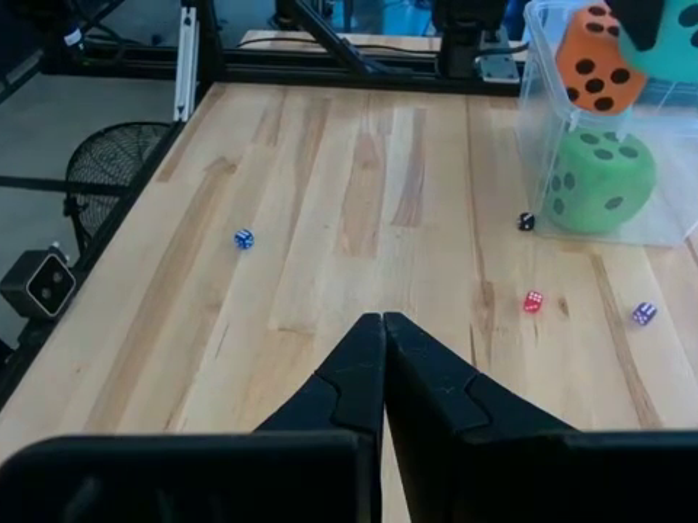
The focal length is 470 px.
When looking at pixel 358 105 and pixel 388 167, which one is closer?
pixel 388 167

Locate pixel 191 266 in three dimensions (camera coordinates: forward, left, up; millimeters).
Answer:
(460, 153, -5)

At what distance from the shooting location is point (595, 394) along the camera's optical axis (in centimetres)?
36.8

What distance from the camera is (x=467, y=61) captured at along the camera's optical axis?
64.5 centimetres

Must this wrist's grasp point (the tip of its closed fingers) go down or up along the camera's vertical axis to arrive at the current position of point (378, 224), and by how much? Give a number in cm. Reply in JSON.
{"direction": "up", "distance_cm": 5.6}

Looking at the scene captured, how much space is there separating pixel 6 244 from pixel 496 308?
1.79 meters

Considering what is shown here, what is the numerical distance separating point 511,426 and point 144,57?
824mm

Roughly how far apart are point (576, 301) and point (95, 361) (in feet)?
1.38

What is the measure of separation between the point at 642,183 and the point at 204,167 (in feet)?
1.50

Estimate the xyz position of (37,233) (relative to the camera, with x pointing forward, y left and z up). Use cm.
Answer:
(166.2, 110.8, 10.1)

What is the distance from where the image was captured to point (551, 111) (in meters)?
0.42

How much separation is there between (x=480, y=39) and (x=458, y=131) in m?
0.13

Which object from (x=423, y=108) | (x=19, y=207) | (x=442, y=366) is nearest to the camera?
(x=442, y=366)

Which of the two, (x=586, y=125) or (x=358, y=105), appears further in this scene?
(x=358, y=105)

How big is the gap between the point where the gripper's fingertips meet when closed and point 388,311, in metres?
0.32

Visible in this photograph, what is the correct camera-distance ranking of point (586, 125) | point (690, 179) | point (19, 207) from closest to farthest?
point (586, 125), point (690, 179), point (19, 207)

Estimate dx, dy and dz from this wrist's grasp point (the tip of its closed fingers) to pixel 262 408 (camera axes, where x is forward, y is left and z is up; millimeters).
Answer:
(253, 76, -95)

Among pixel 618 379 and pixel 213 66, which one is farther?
pixel 213 66

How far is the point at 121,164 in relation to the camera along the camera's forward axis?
1.18 m

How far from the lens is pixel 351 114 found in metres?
0.64

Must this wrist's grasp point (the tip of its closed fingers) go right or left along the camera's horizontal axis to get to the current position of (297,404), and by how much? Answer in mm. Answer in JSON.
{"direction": "left", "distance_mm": 17}

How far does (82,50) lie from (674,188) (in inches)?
31.98

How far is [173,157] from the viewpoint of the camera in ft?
1.90

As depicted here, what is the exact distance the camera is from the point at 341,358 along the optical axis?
81 millimetres

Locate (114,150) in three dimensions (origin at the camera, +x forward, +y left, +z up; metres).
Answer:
(1.156, 0.579, 0.274)

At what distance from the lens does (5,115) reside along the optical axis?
86.99 inches

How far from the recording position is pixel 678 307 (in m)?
0.42
